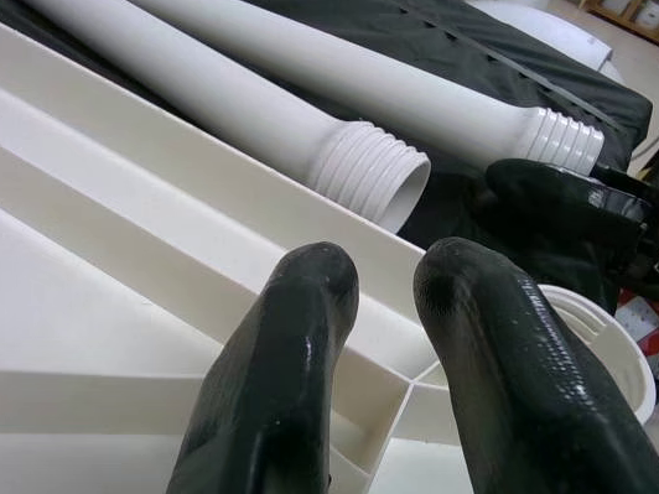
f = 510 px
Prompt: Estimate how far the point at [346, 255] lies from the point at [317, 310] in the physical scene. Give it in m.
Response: They're about 0.029 m apart.

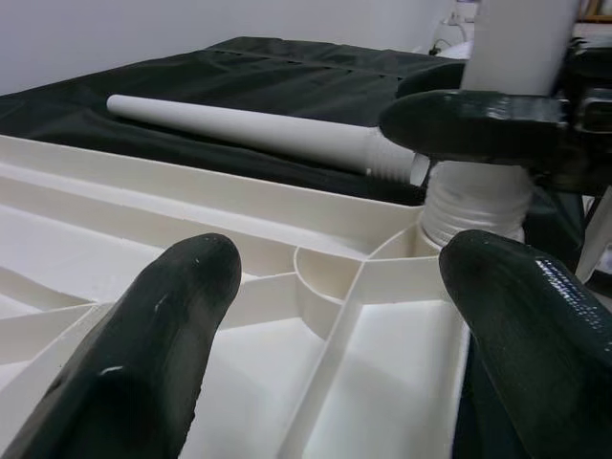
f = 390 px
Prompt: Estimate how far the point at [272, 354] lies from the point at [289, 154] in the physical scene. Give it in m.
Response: They're about 0.180 m apart.

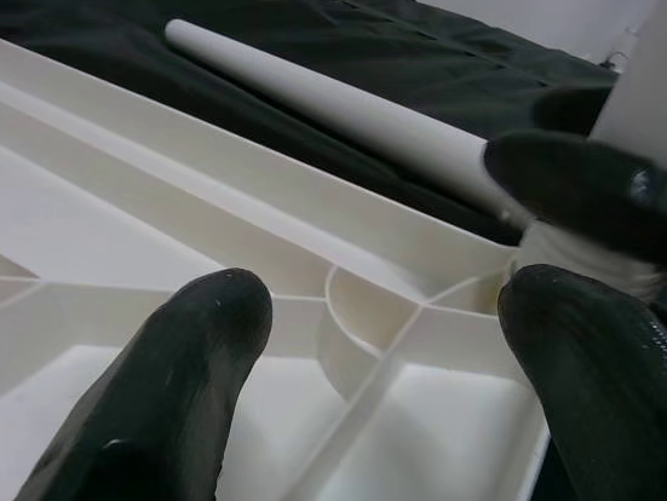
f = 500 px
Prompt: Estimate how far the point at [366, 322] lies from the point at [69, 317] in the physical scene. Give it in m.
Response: They're about 0.102 m apart.

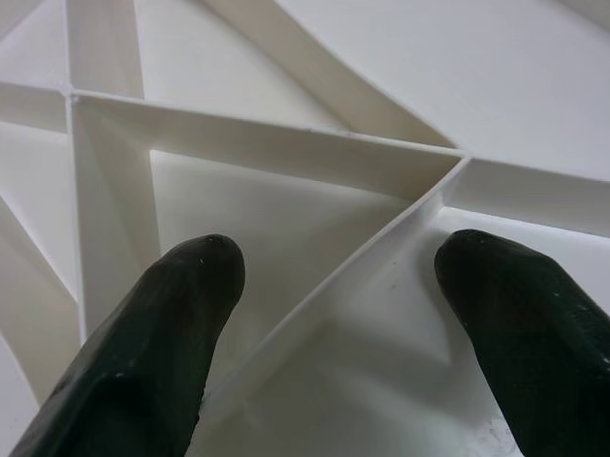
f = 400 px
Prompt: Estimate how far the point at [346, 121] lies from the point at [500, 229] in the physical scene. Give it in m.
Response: They're about 0.054 m apart.

